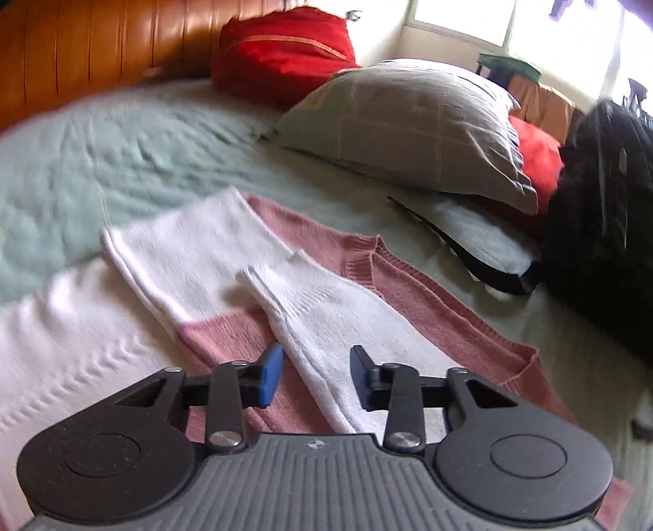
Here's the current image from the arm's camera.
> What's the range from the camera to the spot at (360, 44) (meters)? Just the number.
1.568
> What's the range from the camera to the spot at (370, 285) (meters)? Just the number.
0.254
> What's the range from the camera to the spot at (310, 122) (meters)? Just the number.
0.455
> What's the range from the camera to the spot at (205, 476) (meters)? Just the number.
0.046
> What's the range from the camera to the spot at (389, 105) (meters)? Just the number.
0.407
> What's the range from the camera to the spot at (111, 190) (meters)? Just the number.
0.301
